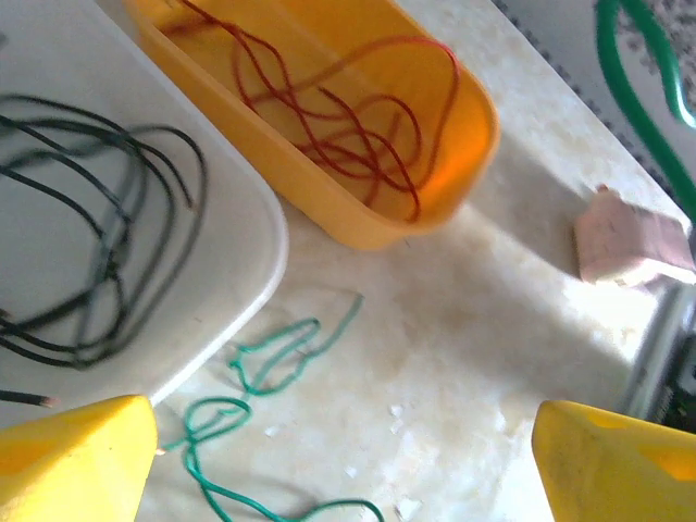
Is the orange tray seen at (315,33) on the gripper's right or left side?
left
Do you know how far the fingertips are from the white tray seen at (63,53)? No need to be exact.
11 inches
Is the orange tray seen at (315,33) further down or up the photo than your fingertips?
up
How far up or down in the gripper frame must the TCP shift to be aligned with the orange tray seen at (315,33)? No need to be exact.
4 inches up
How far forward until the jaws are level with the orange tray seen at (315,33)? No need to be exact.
13 inches
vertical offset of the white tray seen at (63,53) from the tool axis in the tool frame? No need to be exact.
3 inches up
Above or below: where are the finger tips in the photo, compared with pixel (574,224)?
below
